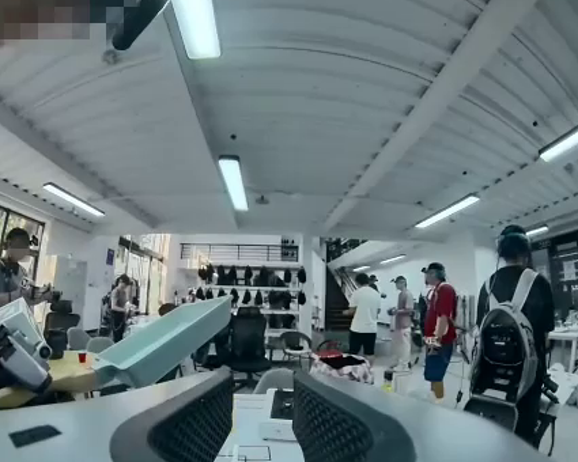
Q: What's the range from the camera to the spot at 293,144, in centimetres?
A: Approx. 231.9cm
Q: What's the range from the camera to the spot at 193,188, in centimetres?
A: Approx. 301.3cm
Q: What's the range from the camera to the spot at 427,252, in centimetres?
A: Approx. 521.4cm
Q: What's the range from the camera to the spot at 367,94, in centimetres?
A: Approx. 167.3cm
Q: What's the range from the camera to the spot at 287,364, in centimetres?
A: Approx. 312.1cm
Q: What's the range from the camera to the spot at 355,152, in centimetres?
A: Approx. 243.4cm
